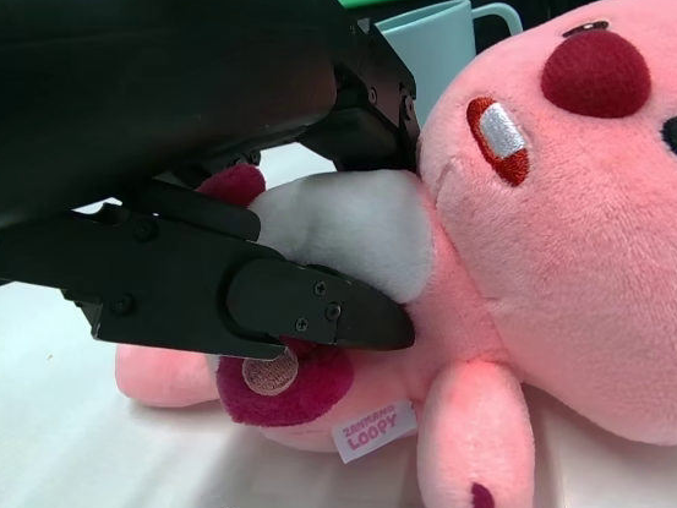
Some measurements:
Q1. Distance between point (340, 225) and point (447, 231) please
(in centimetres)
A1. Point (340, 225) and point (447, 231) are 2.5 cm apart.

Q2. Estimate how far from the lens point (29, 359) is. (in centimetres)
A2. The z-distance from the camera to point (29, 359) is 27.5 cm.

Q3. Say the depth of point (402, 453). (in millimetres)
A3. In this image, the depth of point (402, 453) is roughly 154 mm.

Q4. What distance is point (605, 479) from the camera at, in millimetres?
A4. In this image, the depth of point (605, 479) is roughly 127 mm.

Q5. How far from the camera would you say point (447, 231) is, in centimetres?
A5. From where the picture was taken, point (447, 231) is about 11.3 cm away.

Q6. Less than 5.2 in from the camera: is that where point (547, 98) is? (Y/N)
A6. Y.

